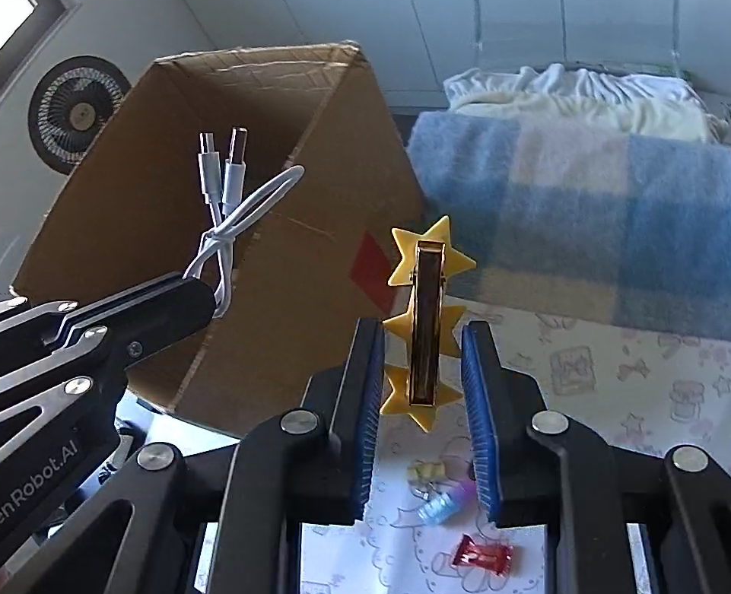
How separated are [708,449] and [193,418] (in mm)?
390

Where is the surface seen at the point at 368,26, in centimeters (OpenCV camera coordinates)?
(-0.6, -82.2, 126.4)

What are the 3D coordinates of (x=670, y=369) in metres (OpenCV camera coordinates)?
(0.261, 0.075, 0.344)

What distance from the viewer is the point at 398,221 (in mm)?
434

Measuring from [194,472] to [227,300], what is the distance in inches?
4.01

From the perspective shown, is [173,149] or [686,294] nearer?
[686,294]

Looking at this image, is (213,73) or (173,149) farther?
(173,149)

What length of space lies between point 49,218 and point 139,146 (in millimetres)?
132

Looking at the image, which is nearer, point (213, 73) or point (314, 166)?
point (314, 166)

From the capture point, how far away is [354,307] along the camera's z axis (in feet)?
1.27

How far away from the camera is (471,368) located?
4.03 inches

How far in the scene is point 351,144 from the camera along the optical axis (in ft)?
1.08

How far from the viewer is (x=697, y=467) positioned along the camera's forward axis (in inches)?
2.45

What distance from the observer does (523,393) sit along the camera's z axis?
0.303 feet

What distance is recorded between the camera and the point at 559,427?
0.261ft

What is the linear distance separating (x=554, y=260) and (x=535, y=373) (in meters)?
0.11

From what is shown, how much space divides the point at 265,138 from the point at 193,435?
13.70 inches

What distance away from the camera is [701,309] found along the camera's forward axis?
350 mm

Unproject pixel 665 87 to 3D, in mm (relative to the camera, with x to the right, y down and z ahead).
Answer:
(612, -410, 742)

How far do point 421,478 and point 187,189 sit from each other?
1.341ft

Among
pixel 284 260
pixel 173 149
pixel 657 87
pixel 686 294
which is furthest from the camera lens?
pixel 657 87

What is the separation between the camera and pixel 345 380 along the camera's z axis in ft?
0.32

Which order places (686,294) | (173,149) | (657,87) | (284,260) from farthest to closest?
(657,87)
(173,149)
(686,294)
(284,260)
